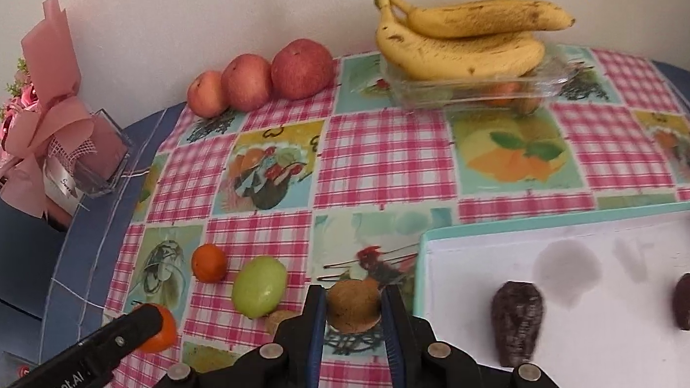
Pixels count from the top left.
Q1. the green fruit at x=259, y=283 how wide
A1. About 1.5 inches

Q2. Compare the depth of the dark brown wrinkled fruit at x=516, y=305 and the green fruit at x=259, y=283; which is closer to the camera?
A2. The dark brown wrinkled fruit

